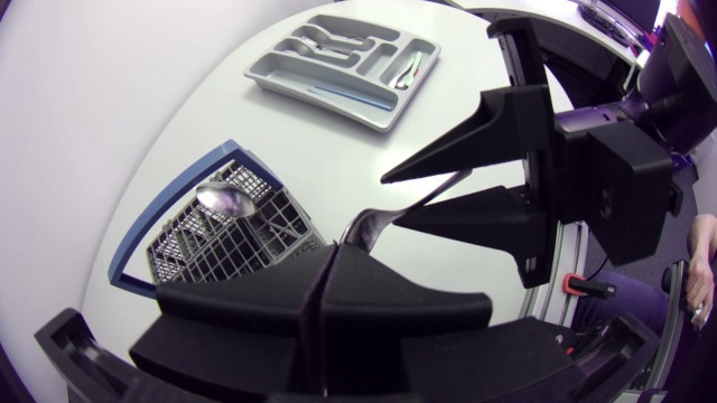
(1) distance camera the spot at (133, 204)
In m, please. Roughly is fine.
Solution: 0.46 meters
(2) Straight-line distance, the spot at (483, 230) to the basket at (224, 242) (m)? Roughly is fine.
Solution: 0.25 meters
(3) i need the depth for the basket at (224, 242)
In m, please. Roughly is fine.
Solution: 0.25 meters
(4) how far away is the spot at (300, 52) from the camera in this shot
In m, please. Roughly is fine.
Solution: 0.56 meters
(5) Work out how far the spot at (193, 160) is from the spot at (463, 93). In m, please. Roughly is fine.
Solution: 0.59 meters
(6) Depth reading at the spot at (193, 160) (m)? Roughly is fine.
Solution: 0.48 meters
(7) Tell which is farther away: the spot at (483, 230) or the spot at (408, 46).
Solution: the spot at (408, 46)
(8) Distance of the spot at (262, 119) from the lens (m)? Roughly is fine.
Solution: 0.50 meters
